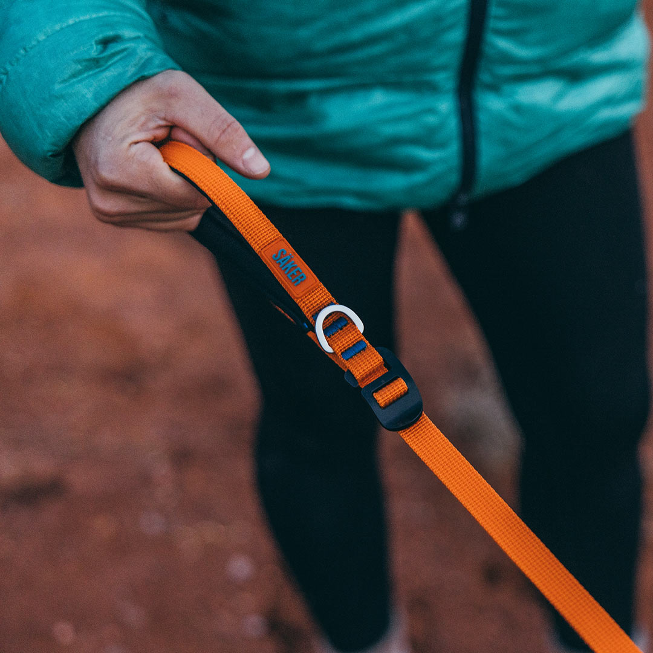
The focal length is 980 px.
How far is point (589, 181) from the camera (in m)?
0.698
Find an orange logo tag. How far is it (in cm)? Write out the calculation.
Pixel: (288, 268)
Edges: (269, 245), (308, 291)
Size in the image = sqrt((308 - 269)^2 + (291 - 245)^2) = 60 px
True size ≈ 3.3 cm
Distance = focal length * true size / size in the image = 980 * 3.3 / 60 = 53.9 cm
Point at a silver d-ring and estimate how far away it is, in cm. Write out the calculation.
Pixel: (329, 312)
Edges: (317, 335), (351, 309)
Size in the image = sqrt((351 - 317)^2 + (335 - 309)^2) = 43 px
True size ≈ 2.4 cm
Distance = focal length * true size / size in the image = 980 * 2.4 / 43 = 54.7 cm
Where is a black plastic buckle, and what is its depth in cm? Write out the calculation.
Pixel: (398, 407)
Edges: (376, 348), (407, 427)
Size in the image = sqrt((407 - 376)^2 + (427 - 348)^2) = 85 px
True size ≈ 4.6 cm
Distance = focal length * true size / size in the image = 980 * 4.6 / 85 = 53.0 cm
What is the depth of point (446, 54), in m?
0.634
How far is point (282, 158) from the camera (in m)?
0.661
